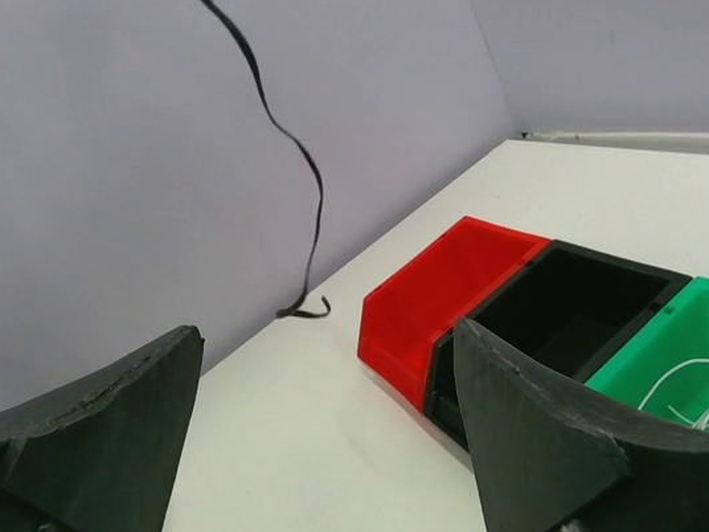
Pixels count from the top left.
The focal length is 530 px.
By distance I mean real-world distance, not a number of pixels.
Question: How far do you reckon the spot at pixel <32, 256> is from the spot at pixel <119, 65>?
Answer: 247 mm

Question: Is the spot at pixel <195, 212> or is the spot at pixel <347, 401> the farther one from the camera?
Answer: the spot at pixel <195, 212>

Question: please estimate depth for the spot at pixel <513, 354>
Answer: 114 mm

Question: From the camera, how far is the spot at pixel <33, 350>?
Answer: 638 mm

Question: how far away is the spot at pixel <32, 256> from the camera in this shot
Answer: 609 mm

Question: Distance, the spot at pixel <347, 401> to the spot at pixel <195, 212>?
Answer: 325 mm

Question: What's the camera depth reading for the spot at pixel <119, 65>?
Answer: 596 mm

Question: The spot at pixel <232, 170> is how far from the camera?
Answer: 684 mm

